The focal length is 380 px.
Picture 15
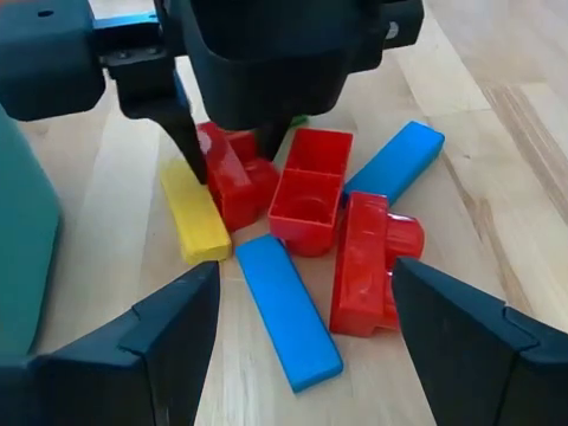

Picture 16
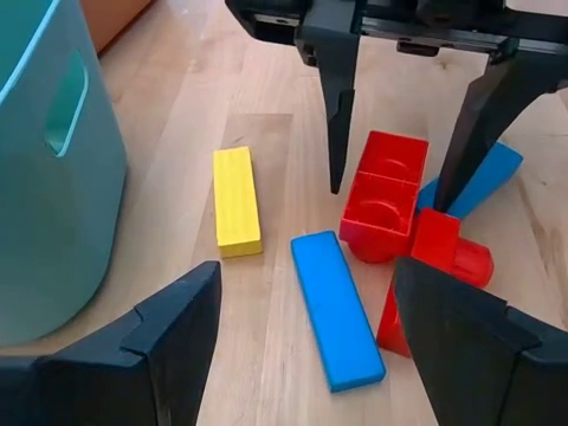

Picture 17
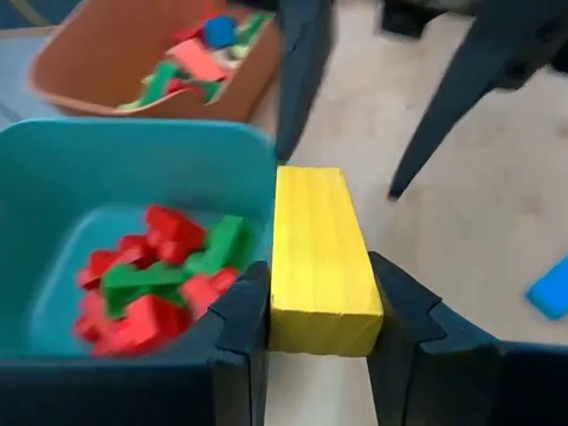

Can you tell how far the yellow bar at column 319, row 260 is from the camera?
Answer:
0.088 m.
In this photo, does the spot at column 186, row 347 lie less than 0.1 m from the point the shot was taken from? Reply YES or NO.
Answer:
YES.
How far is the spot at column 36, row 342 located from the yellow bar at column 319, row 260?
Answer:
0.357 m.
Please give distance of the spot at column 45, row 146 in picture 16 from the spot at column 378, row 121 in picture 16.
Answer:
0.207 m.
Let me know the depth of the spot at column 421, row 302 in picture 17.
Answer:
0.077 m.
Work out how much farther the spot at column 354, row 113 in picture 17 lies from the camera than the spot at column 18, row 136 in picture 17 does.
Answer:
0.083 m.
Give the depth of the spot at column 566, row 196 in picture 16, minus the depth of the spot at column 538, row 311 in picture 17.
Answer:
-0.046 m.
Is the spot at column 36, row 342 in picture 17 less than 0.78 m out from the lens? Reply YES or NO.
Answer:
YES.
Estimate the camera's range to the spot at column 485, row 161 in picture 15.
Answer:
0.241 m.
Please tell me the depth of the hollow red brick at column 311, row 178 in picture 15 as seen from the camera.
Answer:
0.193 m.
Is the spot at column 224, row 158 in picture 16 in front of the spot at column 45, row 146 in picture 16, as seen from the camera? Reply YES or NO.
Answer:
NO.
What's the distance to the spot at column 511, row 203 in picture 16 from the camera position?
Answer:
0.226 m.
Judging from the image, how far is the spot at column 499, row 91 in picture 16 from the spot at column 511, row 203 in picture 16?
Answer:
0.085 m.
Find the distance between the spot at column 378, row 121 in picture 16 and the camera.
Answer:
0.272 m.
